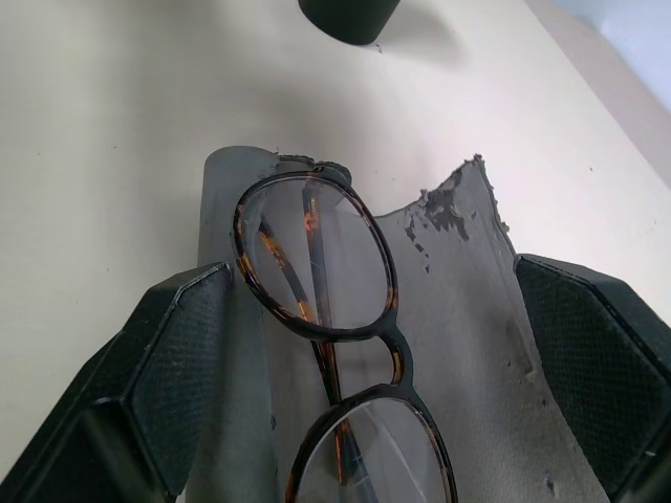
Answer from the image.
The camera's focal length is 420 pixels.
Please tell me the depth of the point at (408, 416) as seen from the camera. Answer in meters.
0.10
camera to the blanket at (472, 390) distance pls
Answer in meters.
no blanket visible
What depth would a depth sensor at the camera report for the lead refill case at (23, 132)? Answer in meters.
no lead refill case in view
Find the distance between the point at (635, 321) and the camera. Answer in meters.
0.07
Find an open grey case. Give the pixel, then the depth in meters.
(472, 272), 0.13 m
